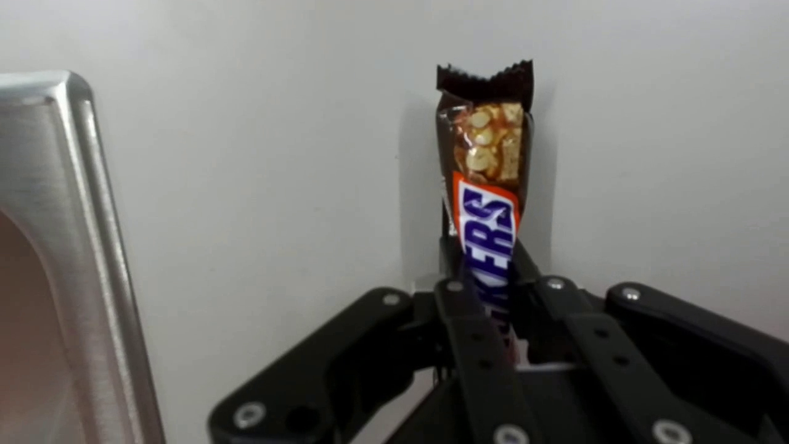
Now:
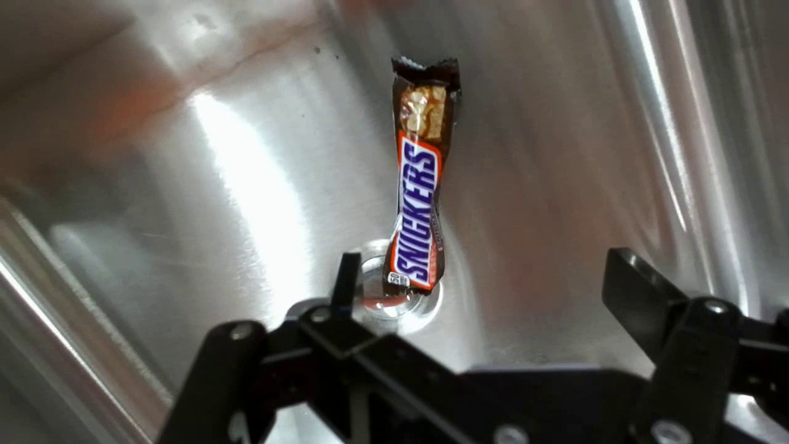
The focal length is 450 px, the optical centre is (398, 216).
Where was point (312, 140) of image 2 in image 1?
out of view
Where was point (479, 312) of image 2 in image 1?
out of view
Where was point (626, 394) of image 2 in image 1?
on the gripper
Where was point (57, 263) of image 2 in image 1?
out of view
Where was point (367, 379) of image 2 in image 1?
on the gripper
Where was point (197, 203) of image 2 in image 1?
out of view
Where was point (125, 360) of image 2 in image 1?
out of view
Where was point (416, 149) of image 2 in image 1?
moved
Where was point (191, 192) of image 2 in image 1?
out of view
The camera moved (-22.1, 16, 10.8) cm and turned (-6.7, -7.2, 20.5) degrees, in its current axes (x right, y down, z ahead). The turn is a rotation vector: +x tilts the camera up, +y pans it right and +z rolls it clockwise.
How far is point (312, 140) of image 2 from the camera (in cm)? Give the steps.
Same point in image 1: out of view, so can't triangulate
Depth ≈ 24.6 cm
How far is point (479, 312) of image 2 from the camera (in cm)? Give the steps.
Same point in image 1: out of view, so can't triangulate
Depth ≈ 27.8 cm
